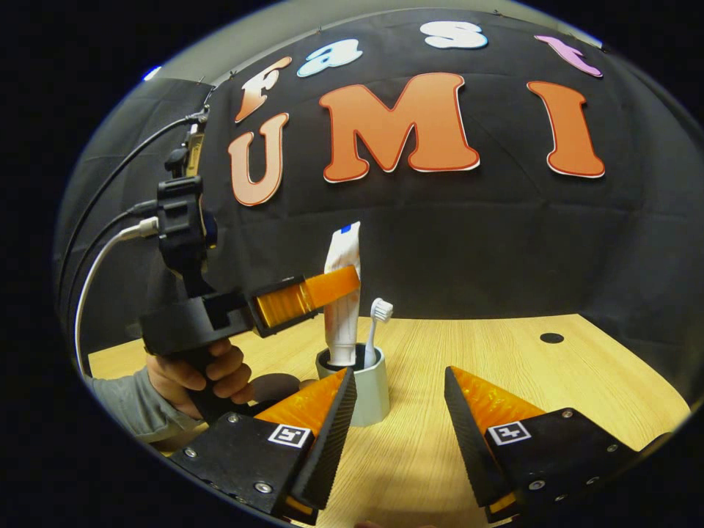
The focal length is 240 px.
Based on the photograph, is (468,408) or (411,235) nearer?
(468,408)

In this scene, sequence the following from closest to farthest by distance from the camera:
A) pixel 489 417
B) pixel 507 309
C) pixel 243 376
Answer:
pixel 489 417
pixel 243 376
pixel 507 309

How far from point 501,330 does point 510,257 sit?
196 mm

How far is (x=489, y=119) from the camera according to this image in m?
0.36

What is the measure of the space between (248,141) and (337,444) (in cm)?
87.5

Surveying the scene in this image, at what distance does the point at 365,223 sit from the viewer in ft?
1.88

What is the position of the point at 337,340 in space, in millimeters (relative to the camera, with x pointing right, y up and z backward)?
(-16, -86, -222)

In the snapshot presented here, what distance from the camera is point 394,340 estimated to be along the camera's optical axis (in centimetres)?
48.7

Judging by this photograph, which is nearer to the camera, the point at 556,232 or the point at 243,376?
the point at 243,376

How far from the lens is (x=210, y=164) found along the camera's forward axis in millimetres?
758

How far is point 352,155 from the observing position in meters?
0.52

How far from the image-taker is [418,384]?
0.991ft

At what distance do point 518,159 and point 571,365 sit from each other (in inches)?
19.01

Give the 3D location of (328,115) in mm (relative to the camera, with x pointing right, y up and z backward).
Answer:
(-84, 447, -510)

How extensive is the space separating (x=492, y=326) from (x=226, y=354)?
541mm

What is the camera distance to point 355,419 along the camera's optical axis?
21.7 cm

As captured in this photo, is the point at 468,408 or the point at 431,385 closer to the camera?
the point at 468,408

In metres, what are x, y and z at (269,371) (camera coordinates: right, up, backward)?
(-0.165, -0.224, -0.382)

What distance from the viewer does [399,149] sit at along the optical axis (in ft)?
1.54

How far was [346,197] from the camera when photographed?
56.9 cm

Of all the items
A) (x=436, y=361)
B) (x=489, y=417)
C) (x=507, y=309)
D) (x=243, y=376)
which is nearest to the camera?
(x=489, y=417)

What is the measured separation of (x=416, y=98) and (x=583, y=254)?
0.59m

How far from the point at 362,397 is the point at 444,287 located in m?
0.41
